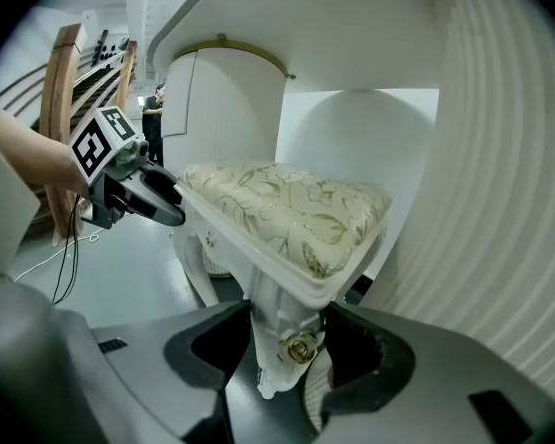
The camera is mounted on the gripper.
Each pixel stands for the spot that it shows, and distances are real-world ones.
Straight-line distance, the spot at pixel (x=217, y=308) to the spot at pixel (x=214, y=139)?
That's roughly 0.417 meters.
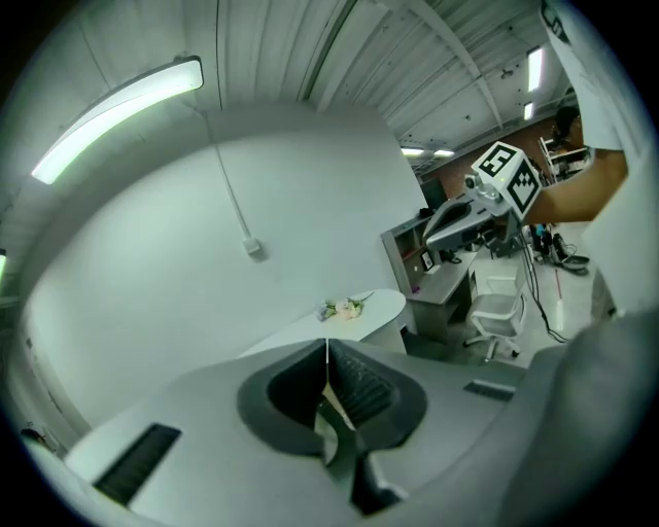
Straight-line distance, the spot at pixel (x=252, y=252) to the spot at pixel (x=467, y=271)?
That's roughly 1.929 meters.
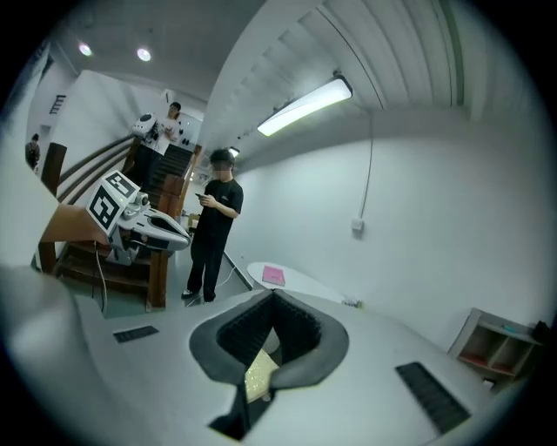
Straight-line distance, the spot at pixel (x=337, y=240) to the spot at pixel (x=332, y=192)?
That's roughly 0.483 meters.
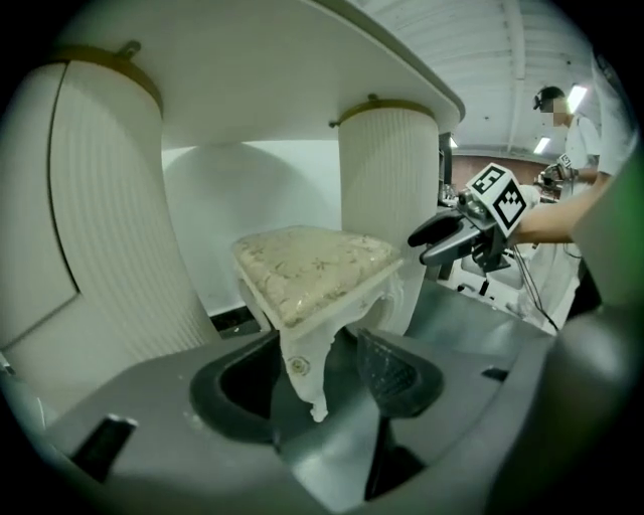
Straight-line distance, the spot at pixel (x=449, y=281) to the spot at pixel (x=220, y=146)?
That's roughly 1.846 meters.
